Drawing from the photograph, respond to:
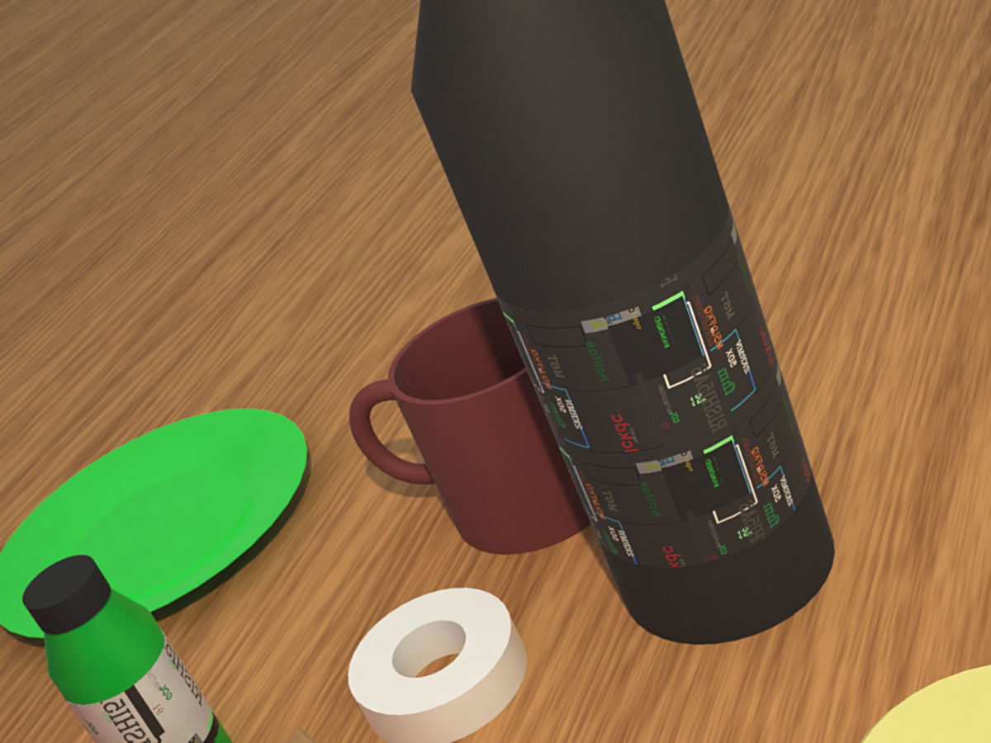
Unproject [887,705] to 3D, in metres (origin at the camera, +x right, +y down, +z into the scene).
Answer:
(0.135, 0.115, 0.495)

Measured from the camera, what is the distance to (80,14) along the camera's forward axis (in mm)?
2106

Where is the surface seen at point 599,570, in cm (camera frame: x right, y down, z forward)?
(4.4, 8.4, 61.2)

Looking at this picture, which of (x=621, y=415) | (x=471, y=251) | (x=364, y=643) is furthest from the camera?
(x=471, y=251)

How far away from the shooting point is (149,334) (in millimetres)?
1004

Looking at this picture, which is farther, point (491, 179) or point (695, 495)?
point (695, 495)

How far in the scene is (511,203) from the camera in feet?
1.513

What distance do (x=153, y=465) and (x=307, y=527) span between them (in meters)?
0.140

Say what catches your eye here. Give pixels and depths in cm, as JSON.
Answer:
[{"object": "plate", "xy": [161, 509], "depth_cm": 78.2}, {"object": "bottle", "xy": [116, 660], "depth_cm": 54.5}]

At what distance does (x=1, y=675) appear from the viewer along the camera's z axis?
710 millimetres

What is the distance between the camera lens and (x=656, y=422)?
0.497 meters

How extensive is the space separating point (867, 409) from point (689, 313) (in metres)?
0.189

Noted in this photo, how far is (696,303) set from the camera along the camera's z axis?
1.578 ft

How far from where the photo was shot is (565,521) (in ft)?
2.078

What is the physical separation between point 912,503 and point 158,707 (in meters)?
0.308

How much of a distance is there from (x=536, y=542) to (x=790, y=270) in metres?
0.228

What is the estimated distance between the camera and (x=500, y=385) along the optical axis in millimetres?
597

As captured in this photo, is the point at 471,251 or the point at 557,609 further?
the point at 471,251
